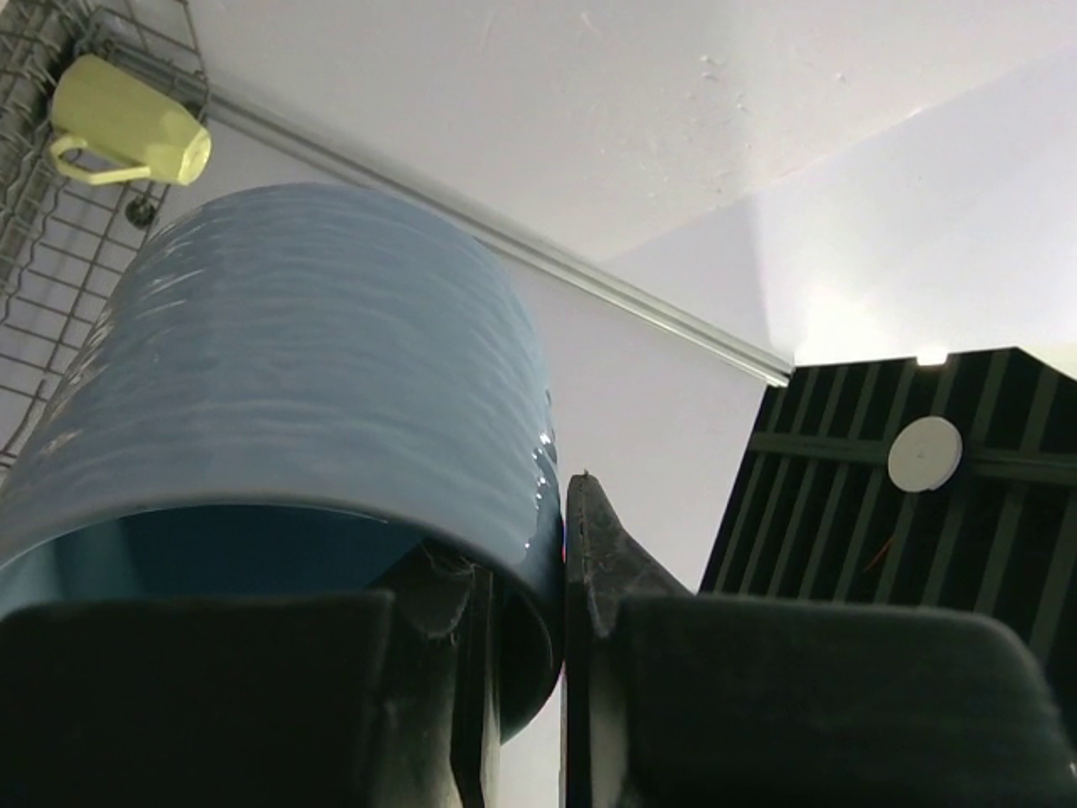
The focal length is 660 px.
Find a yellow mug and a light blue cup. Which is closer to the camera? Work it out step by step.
Yellow mug: pixel (110, 116), depth: about 58.5 cm
Light blue cup: pixel (305, 394), depth: about 8.9 cm
Compare the depths: 8.9 < 58.5
Answer: light blue cup
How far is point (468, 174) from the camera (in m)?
0.73
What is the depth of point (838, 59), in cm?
38.6
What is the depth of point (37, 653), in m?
0.03
